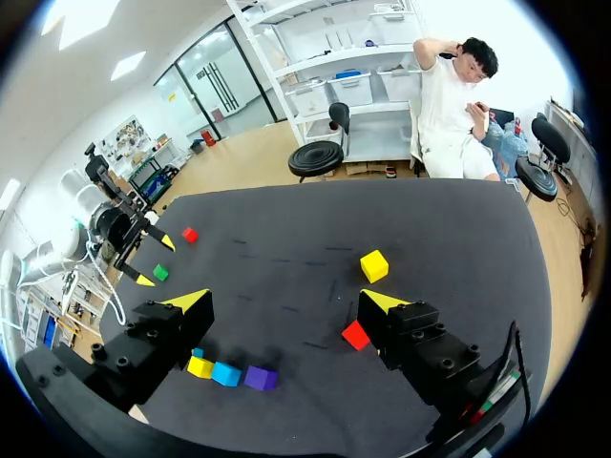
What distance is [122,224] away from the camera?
0.296 m

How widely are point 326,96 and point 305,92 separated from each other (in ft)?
0.488

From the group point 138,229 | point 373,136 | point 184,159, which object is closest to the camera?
point 138,229

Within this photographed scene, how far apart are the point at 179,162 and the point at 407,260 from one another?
508.5 cm

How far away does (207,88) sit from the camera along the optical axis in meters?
3.151

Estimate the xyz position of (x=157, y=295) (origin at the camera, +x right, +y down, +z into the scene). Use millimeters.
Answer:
(-355, 194, 418)

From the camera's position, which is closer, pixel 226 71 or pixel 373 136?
pixel 373 136

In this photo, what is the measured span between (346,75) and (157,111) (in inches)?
186.73

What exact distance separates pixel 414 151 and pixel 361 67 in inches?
35.53

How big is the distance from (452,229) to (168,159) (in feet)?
17.135

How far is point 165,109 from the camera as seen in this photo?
3.793 m

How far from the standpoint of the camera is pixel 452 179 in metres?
0.315

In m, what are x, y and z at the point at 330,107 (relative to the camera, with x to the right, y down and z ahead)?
(0.213, -0.632, 0.971)

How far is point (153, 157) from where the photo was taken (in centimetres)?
341.3

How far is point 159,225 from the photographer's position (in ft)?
2.225

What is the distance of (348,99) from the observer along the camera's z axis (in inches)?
45.50

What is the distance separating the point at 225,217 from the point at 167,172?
14.378 ft

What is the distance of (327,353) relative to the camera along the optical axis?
219mm

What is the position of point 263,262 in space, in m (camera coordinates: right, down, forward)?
(-0.054, 0.077, 0.368)

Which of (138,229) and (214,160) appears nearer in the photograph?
(138,229)

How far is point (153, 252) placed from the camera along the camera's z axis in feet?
1.858

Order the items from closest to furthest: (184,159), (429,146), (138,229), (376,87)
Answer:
(138,229) < (429,146) < (376,87) < (184,159)

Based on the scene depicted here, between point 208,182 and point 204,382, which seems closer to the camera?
point 204,382
